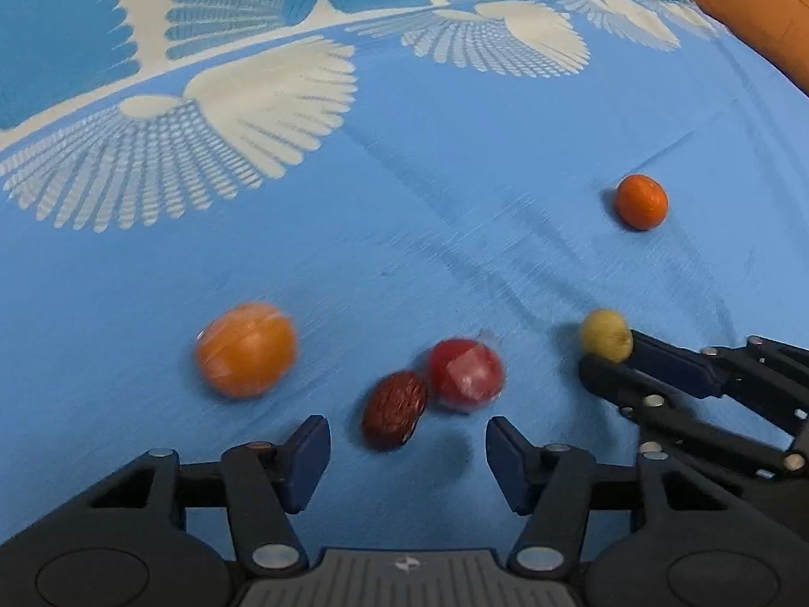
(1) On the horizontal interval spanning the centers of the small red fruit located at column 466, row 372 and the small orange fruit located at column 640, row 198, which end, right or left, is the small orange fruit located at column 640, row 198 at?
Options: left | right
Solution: right
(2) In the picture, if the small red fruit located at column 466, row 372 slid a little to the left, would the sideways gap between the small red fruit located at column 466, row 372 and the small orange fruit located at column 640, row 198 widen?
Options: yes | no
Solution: yes
